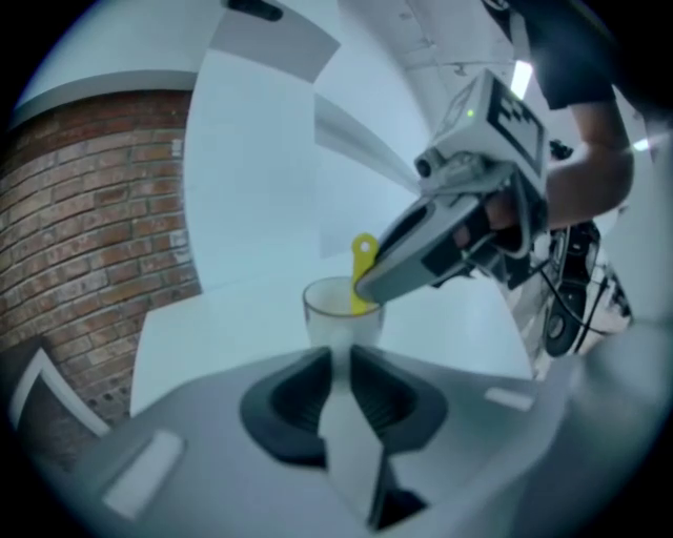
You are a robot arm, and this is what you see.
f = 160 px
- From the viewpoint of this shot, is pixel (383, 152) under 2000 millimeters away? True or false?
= true
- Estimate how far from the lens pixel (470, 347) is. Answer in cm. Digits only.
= 16.2
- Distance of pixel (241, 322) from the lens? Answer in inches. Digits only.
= 9.1
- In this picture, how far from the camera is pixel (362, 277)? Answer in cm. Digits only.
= 11.4
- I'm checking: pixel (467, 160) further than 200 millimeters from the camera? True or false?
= false
